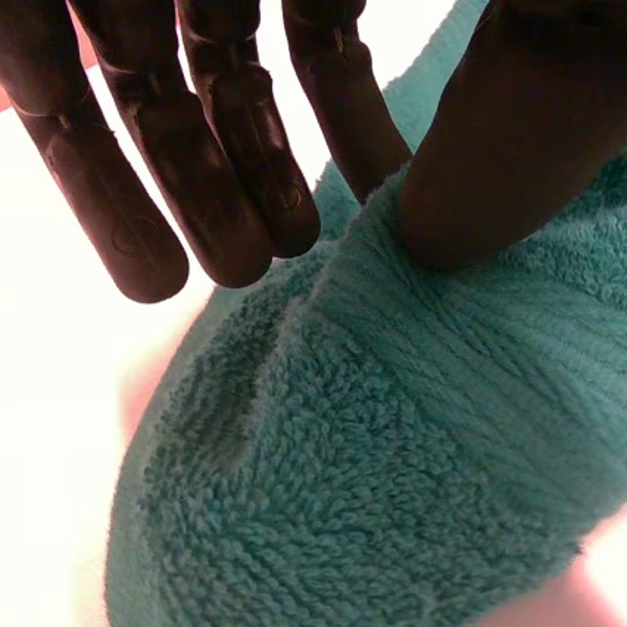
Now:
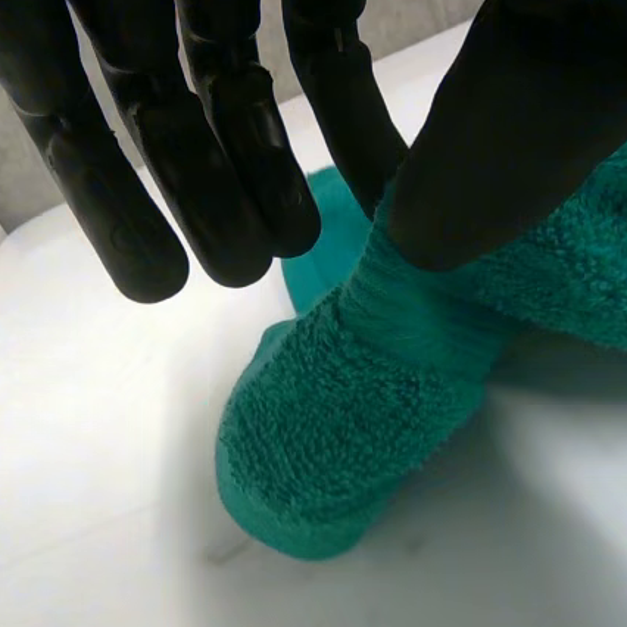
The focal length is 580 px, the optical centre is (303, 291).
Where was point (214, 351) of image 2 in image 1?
[97, 359]
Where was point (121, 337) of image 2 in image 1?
out of view
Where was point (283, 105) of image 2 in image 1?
hidden
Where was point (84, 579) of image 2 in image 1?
out of view
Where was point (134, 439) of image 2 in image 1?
[3, 492]
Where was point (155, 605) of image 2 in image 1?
out of view
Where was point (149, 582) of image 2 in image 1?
out of view
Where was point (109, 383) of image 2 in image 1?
out of view
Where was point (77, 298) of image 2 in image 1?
out of view
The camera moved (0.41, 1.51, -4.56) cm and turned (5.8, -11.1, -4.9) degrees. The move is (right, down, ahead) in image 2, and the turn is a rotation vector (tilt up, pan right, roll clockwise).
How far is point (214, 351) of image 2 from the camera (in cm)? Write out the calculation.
Match in image 1: (97, 359)
Lens distortion: small
Without the rotation = (97, 359) rotated by (-5.8, 11.1, 4.9) degrees = (207, 402)
Shift in y = 402 − 351 = 51 px
Pixels from centre = 402 − 291 = 111 px
Depth = (focal length × move down − pixels from centre × move ahead) ÷ shift = (580 × 1.51 − 111 × (-4.56)) ÷ 51 = (875.8 − (-506.16)) ÷ 51 = 1381.96 ÷ 51 = 27.1 cm
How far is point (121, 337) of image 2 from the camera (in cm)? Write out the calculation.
Match in image 1: out of view, so can't triangulate
Estimated depth ≈ 31.6 cm
